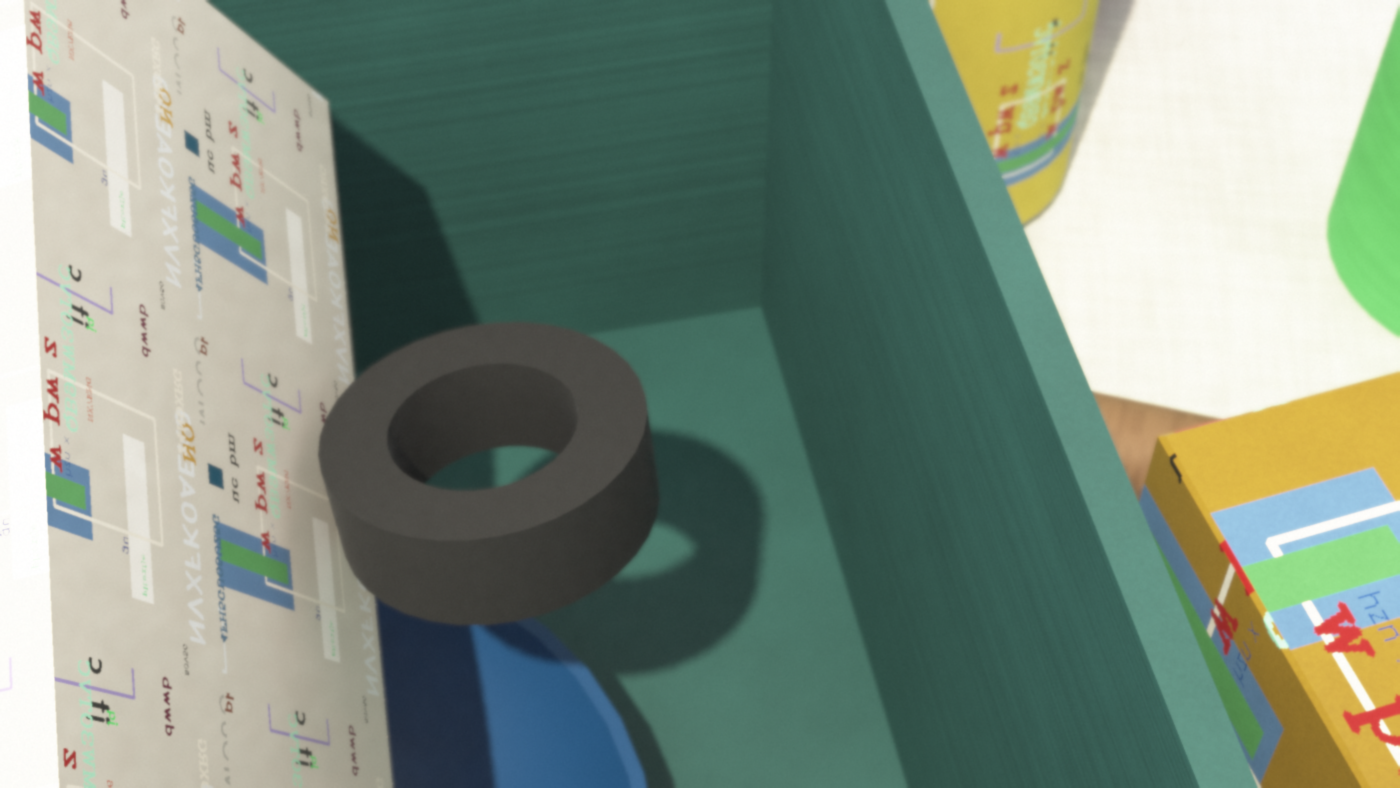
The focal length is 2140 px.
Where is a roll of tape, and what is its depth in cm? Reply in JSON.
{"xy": [504, 528], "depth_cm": 33.4}
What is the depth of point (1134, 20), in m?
0.615
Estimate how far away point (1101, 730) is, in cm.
31.1
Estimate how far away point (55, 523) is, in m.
0.283
